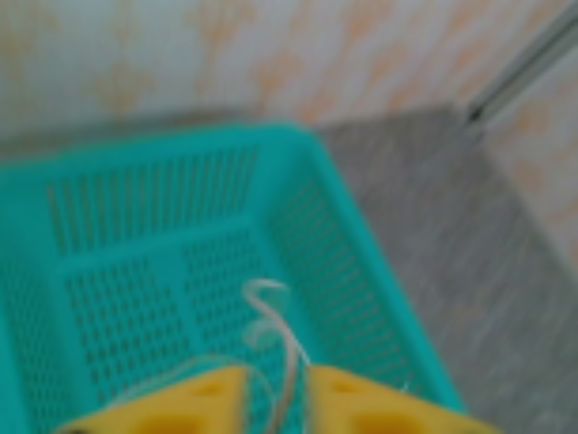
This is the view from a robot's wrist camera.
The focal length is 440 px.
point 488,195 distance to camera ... 58.7 cm
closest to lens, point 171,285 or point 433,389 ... Point 433,389
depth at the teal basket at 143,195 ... 33.7 cm
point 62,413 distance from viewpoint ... 27.1 cm
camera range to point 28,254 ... 30.2 cm
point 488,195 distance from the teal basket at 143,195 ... 45.0 cm
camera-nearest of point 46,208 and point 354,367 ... Point 46,208
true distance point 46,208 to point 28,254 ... 3.7 cm
